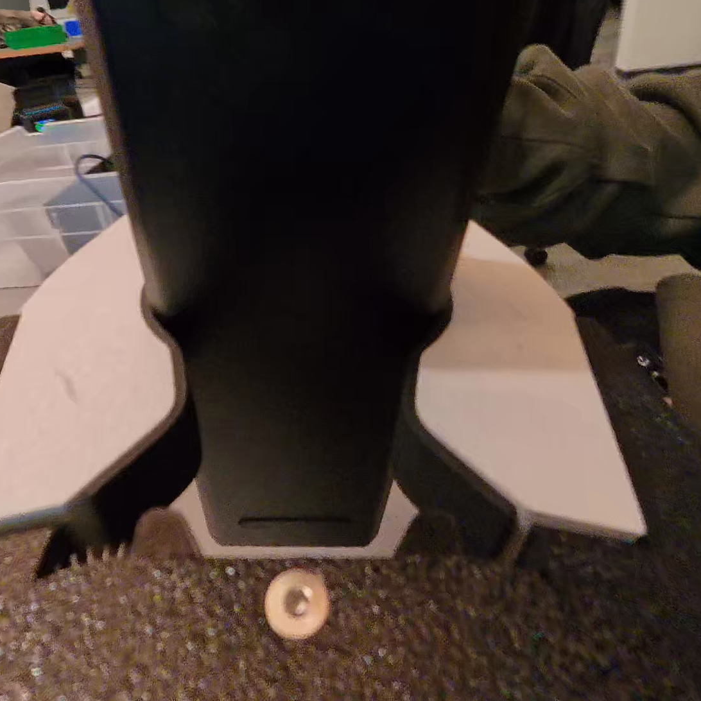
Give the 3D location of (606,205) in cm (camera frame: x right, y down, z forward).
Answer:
(14.9, -9.0, 30.9)

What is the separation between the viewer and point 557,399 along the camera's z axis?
80 millimetres

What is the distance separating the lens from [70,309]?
8.6 centimetres

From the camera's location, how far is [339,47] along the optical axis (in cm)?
5.3

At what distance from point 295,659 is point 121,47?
0.064m

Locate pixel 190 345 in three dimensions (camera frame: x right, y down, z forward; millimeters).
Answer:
(-28, -2, 88)

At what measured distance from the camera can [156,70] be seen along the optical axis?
0.053 metres

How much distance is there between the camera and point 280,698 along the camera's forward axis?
0.162 feet

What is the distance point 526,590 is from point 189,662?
32 mm

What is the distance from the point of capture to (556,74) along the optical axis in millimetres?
277

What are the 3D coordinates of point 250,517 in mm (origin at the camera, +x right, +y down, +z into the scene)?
(-24, 36, 128)

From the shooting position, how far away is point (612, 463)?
0.073m

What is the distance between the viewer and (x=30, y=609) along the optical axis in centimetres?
5.2

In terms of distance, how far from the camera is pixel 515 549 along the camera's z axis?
0.233 ft
